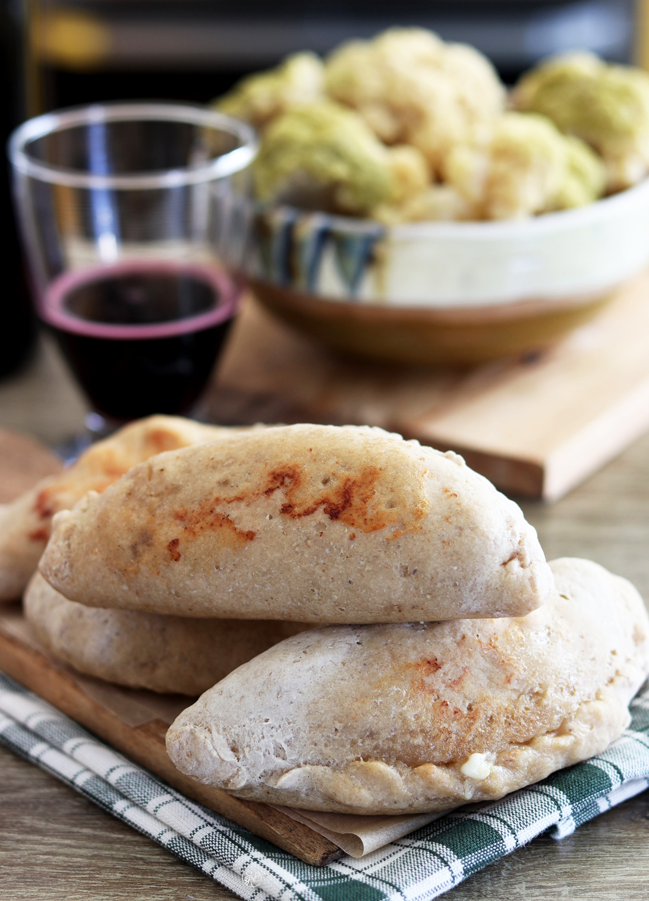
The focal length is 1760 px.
Query: If I'm looking through this camera, how far away is the flour dusted crust near 300,533? Roughly is fine.
Result: roughly 448 millimeters
Query: Longest visible extent of the flour dusted crust near 300,533? Roughly is fine.
Result: roughly 123 millimeters
Query: How long is the stemless wine glass near 134,246 in actual size? Roughly is fine.
Result: roughly 113 millimeters
